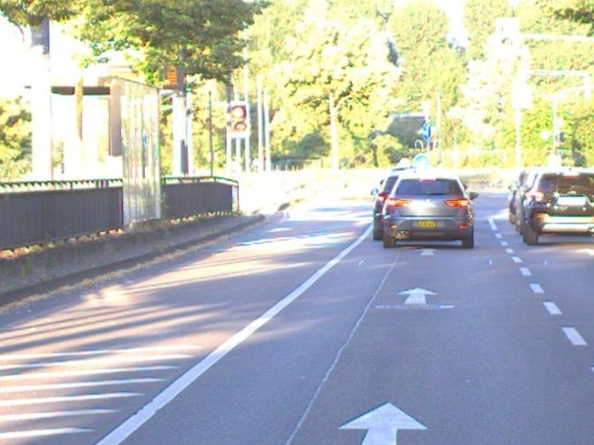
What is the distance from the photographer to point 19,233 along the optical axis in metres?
38.8

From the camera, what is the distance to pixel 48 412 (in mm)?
20279

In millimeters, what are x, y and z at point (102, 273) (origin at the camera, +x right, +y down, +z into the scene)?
(-2650, 693, 42830)

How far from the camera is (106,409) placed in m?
20.4

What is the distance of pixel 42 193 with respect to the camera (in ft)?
134

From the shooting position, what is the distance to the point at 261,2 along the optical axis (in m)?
62.5

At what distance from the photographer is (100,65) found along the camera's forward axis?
52.6 meters

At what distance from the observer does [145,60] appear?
6322 cm

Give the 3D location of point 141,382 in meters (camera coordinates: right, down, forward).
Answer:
(-1.15, 1.18, 23.23)

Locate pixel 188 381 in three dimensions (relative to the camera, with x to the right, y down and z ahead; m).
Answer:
(-0.81, 1.18, 23.41)

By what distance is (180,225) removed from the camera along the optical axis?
192 feet

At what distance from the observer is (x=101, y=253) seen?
151 ft
